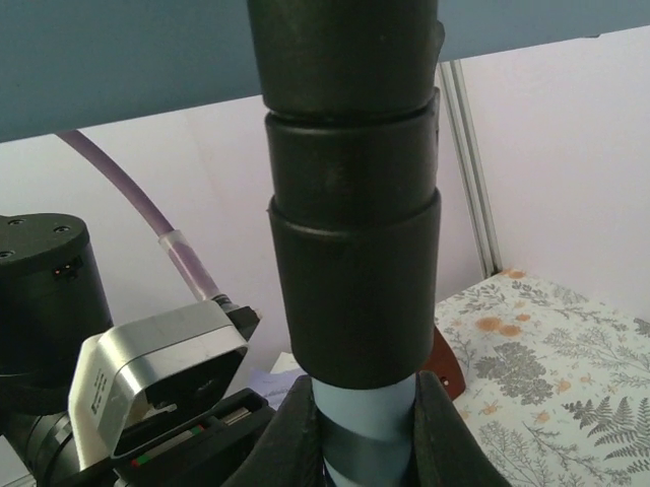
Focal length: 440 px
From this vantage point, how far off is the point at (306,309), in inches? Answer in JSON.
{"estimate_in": 2.8}
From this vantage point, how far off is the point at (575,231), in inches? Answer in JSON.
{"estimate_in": 24.9}
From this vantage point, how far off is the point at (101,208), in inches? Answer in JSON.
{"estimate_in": 25.5}
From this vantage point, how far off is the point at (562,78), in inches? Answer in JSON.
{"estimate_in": 21.6}
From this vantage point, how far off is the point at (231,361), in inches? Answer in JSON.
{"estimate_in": 6.3}
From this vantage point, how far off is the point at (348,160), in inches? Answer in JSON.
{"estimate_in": 2.3}
